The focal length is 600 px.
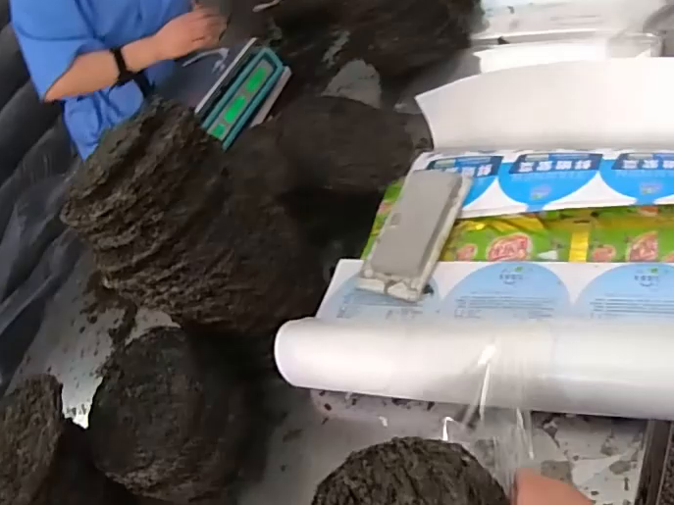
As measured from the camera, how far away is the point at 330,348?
2.117 ft

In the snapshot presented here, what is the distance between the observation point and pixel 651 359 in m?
0.49

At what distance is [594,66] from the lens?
27.90 inches

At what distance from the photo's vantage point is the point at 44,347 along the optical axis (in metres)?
1.12

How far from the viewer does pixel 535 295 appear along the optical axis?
0.64 meters

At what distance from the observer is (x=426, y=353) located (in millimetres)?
576

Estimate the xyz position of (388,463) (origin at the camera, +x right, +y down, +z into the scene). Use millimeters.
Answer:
(39, 176, 483)

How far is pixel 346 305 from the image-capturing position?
0.75m

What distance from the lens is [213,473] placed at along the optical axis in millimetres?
671

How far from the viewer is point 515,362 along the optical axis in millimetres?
538

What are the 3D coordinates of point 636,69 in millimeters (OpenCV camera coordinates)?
(378, -250, 694)

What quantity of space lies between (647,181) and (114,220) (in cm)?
60.4

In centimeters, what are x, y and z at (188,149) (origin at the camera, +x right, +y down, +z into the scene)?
(-16.8, -11.4, 65.2)
